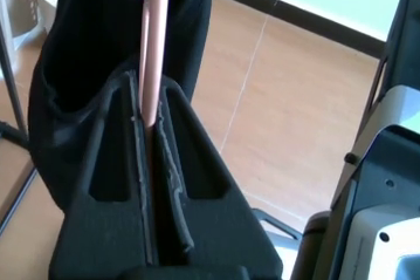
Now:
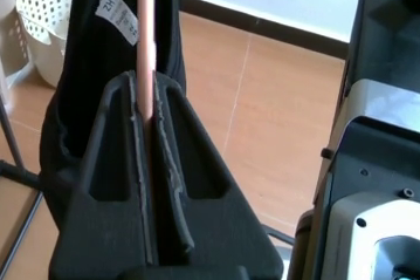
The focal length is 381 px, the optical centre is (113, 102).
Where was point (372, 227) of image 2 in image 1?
[395, 243]
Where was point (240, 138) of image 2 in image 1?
[245, 121]
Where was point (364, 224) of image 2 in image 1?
[387, 239]
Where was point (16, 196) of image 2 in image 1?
[17, 158]
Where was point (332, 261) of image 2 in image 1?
[349, 273]
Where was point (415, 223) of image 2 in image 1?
out of view
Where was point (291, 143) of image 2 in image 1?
[296, 131]
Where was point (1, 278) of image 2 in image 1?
out of view
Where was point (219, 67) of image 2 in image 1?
[231, 47]
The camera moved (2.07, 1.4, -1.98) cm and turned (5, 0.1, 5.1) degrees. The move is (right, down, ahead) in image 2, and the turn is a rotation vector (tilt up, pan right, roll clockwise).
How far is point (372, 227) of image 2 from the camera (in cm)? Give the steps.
In image 1: (395, 243)
Lens distortion: too large to triangulate
Depth by eye ≈ 30.7 cm
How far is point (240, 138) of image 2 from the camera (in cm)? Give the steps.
In image 1: (245, 121)
Lens distortion: small
With the camera's turn undone = (245, 121) rotated by (-5, -0.1, -5.1) degrees = (248, 143)
Parallax in x = 248 - 240 = 8 px, too small to triangulate
Depth by eye ≈ 137.8 cm
